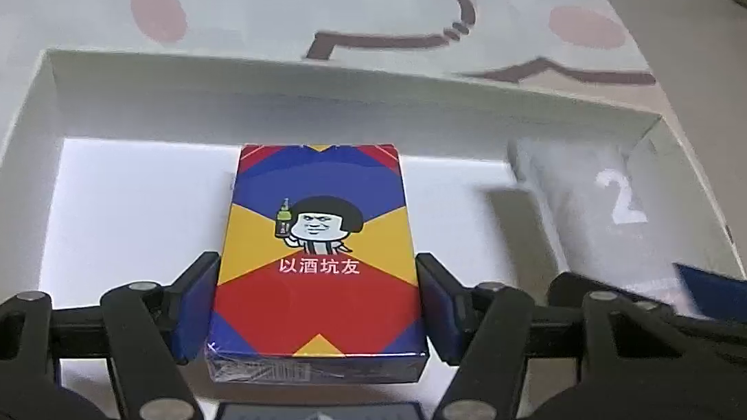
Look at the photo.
Suppose the image is cut in two down the middle and only the left piece is saved. Is the part of the shallow white cardboard tray located at [18, 123] in the saved piece? Yes
If the camera swivels sideways, in which direction, left or right, is the shallow white cardboard tray located at [18, 123] lost before it is ever centred? Right
